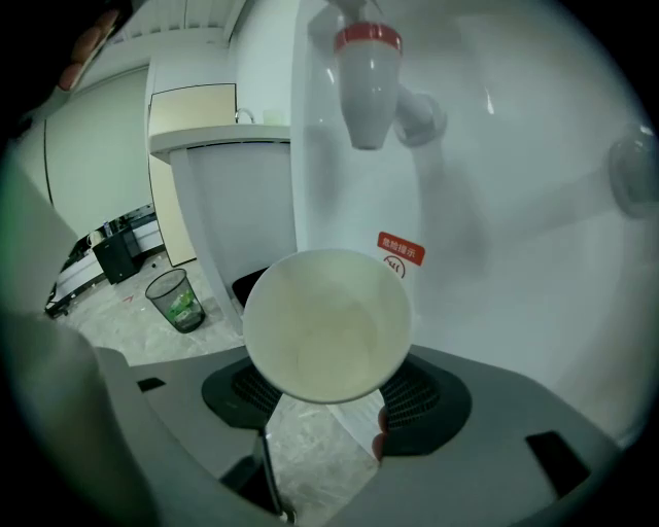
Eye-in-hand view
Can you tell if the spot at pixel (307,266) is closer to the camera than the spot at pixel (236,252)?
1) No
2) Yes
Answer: 2
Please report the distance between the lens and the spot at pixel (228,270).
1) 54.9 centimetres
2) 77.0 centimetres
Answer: 1
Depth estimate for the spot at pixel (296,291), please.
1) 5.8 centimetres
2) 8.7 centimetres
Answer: 2
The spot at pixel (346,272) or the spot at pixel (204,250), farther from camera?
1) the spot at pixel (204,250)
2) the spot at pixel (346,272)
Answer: 1
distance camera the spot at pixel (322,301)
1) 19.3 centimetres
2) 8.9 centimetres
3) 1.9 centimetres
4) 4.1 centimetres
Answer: 2
